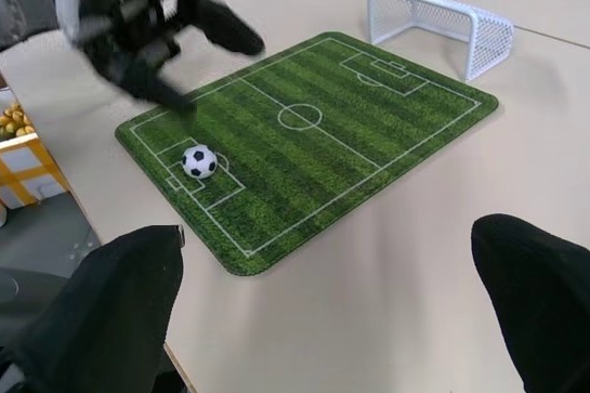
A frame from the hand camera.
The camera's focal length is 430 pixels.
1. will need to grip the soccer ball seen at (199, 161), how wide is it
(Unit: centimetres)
2.3 centimetres
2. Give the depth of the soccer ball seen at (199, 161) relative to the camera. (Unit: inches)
11.5 inches
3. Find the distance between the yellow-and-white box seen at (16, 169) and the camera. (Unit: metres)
1.376 metres
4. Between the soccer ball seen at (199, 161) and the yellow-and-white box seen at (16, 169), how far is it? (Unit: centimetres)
139.9 centimetres
